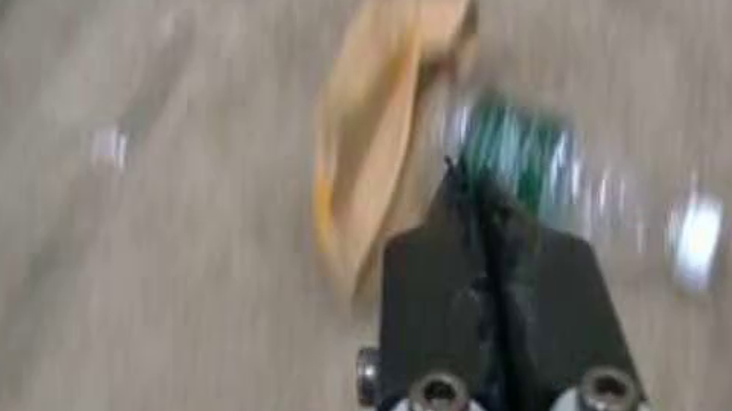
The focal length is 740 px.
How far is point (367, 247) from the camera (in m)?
0.45
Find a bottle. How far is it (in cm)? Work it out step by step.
Position in the image: (510, 145)
Edge pixels: (429, 112), (720, 252)
Size in the image = sqrt((720 - 429)^2 + (252 - 112)^2) = 323 px
Actual size: about 17.8 cm
Distance from the camera = focal length * actual size / size in the image = 740 * 17.8 / 323 = 40.8 cm
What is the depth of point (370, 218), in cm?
45.6
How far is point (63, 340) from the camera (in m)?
0.52
